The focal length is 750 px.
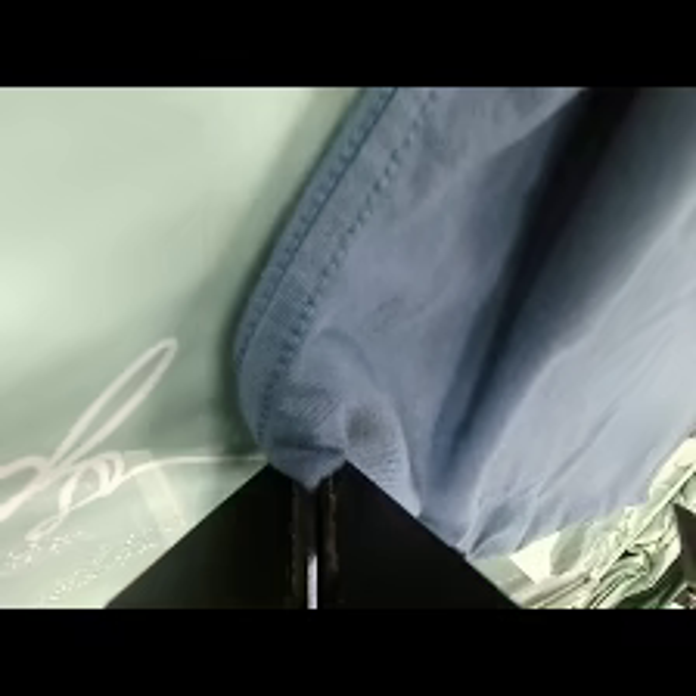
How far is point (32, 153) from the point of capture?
0.292 ft

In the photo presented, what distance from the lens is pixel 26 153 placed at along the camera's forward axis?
0.089 metres
